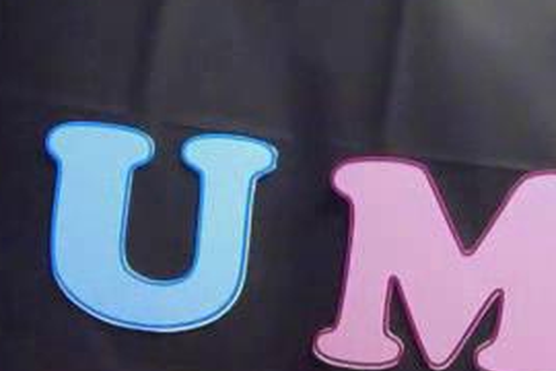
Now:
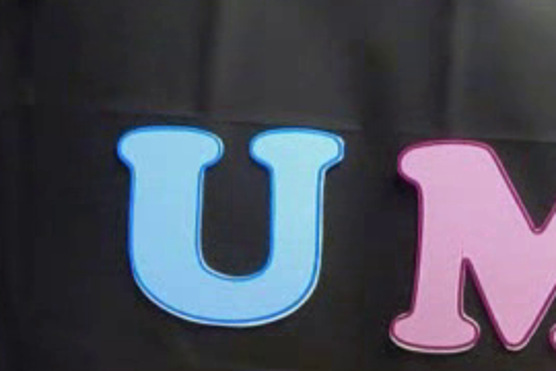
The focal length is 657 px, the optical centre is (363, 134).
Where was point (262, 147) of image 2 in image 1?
[194, 151]
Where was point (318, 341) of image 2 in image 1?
[239, 350]
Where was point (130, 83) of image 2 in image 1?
[65, 76]
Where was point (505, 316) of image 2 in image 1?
[430, 336]
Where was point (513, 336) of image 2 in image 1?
[437, 356]
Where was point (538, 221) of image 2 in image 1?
[468, 243]
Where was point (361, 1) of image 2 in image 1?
[308, 11]
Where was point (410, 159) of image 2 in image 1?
[344, 174]
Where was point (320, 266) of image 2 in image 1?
[245, 276]
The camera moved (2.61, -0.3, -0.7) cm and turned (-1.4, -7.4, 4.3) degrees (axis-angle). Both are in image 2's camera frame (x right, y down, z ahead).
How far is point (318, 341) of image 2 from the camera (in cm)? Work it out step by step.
In image 1: (239, 350)
Lens distortion: too large to triangulate
Depth ≈ 81.3 cm
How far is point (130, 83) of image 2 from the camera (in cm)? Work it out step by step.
In image 1: (65, 76)
Lens distortion: too large to triangulate
Depth ≈ 94.8 cm
